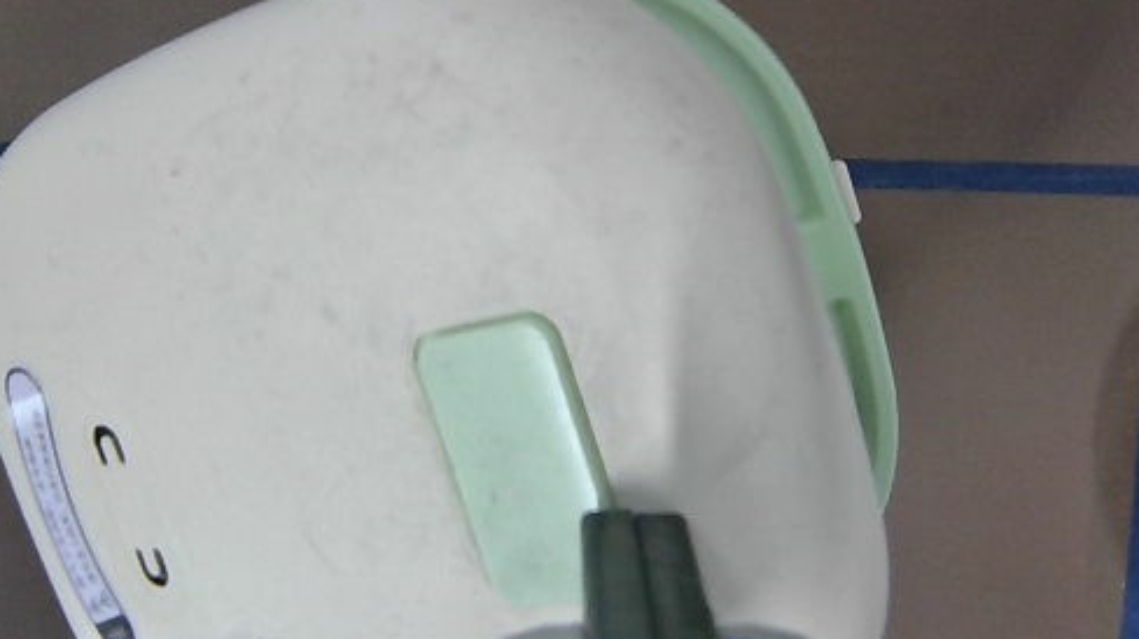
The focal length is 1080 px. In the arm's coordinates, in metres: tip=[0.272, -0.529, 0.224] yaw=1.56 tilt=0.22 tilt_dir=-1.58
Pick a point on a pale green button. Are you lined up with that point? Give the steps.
Pale green button: at (516, 448)
Going straight down, the gripper lands at: (728, 291)
Error right in the image ~ -0.024 m
Error up in the image ~ 0.012 m (as if seen from straight overhead; perspective puts the point's pixel below the landing spot)
Image right, in the arm's axes = (cos(yaw), sin(yaw)) = (cos(1.56), sin(1.56)) = (0.011, 1.000)
Image up, in the arm's axes = (-sin(yaw), cos(yaw)) = (-1.000, 0.011)
Move = error right * image right + error up * image up = -0.024 * (0.011, 1.000) + 0.012 * (-1.000, 0.011) = (-0.012, -0.024) m
Target = tip + move = (0.272, -0.529) + (-0.012, -0.024) = (0.260, -0.553) m
Distance to move = sqrt((-0.012)**2 + (-0.024)**2) = 0.027 m
Lined up (within 0.02 m)? 0.027 >= 0.02, so no
